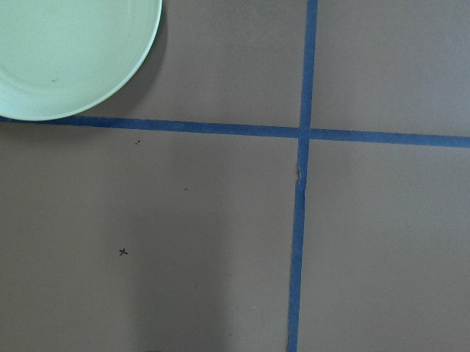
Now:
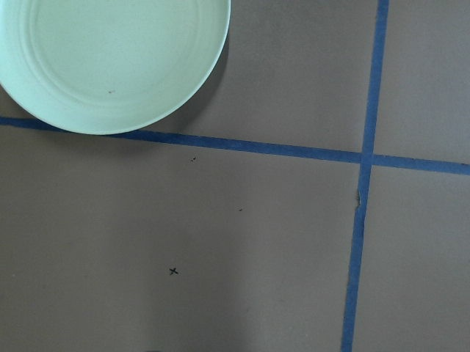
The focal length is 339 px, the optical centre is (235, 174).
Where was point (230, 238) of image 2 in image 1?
[177, 217]
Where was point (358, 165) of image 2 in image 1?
[297, 139]
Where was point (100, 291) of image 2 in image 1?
[53, 275]
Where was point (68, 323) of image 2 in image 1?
[23, 308]
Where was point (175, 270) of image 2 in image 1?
[124, 250]
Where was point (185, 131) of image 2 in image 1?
[129, 115]
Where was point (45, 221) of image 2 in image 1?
out of view
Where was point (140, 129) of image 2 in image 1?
[83, 114]
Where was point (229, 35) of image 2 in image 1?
[166, 20]
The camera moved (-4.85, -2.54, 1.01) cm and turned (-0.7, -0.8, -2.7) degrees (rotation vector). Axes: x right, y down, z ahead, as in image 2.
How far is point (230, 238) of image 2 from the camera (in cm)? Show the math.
Match in image 1: (177, 217)
Lens distortion: small
Without the rotation = (177, 217) rotated by (0.7, 0.8, 2.7) degrees = (180, 210)
Disparity in x = 180 - 230 = -50 px
Pixels from centre = 180 - 235 = -55 px
Depth = (focal length × move right - pixels from centre × move ahead) / disparity = (339 × (-4.85) - (-55) × 1.01) / (-50) = (-1644.15 - (-55.55)) / (-50) = -1588.6 / (-50) = 31.8 cm
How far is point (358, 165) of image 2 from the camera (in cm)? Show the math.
Match in image 1: (297, 139)
Lens distortion: small
Without the rotation = (297, 139) rotated by (0.7, 0.8, 2.7) degrees = (304, 138)
Disparity in x = 304 - 358 = -54 px
Pixels from centre = 304 - 235 = 69 px
Depth = (focal length × move right - pixels from centre × move ahead) / disparity = (339 × (-4.85) - 69 × 1.01) / (-54) = (-1644.15 - 69.69) / (-54) = -1713.84 / (-54) = 31.7 cm
